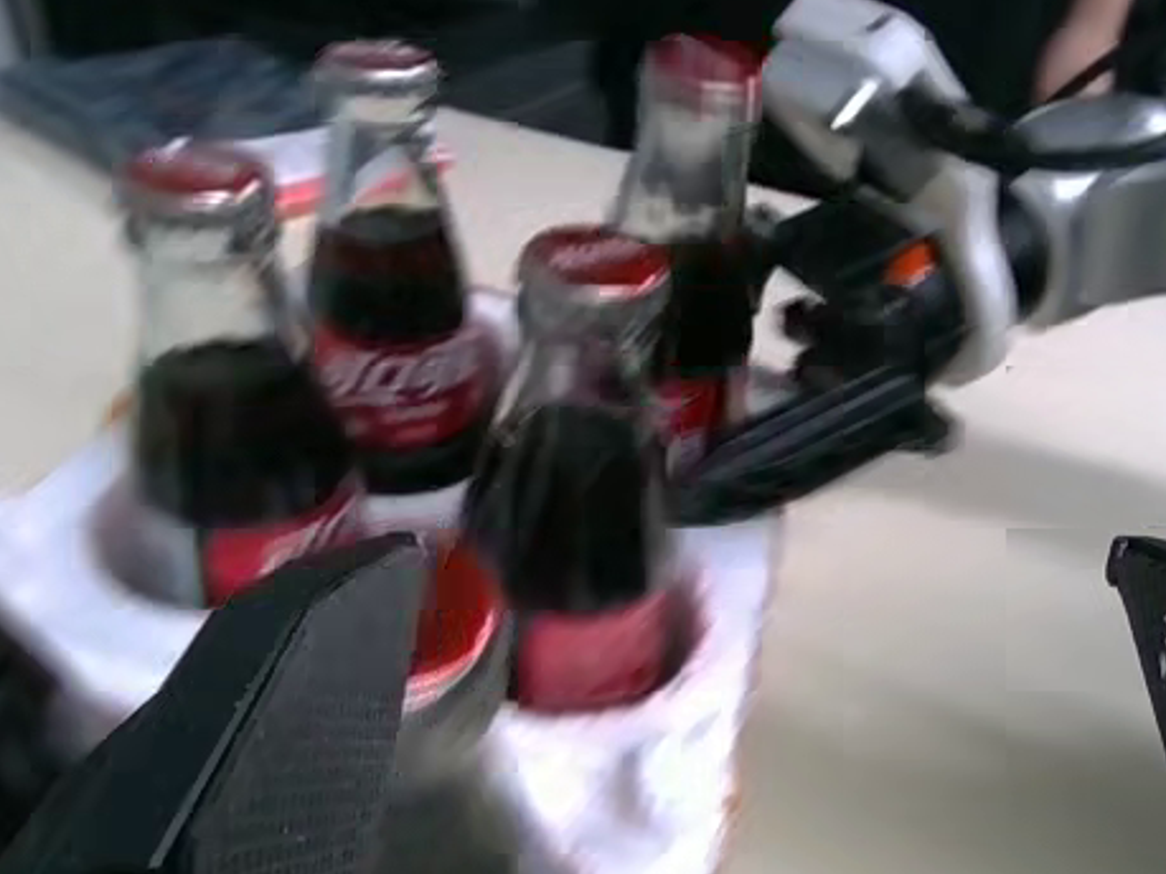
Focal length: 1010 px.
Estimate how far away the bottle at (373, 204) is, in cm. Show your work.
True span ≈ 12.6 cm
Edges: (339, 44), (435, 488)
Span in pixels = √((435 - 339)² + (488 - 44)²) = 454 px
Depth = focal length × true span / span in pixels = 1010 × 12.6 / 454 = 28.0 cm
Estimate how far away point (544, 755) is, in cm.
21.6
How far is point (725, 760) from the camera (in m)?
0.21
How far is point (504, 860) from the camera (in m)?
0.15
